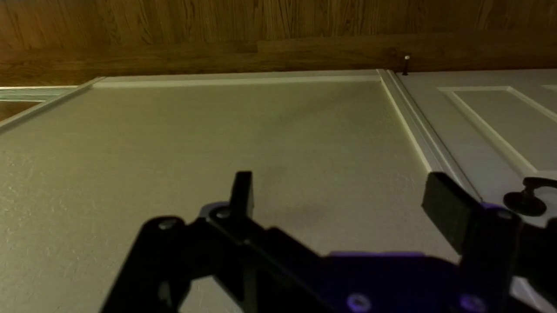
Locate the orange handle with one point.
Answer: Not in this picture
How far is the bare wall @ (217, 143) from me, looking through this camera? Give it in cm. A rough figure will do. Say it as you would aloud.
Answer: Eighty-seven centimetres
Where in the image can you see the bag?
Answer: Can't see any bag
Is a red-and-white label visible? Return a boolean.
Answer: False
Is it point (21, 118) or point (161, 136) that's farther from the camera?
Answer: Point (21, 118)
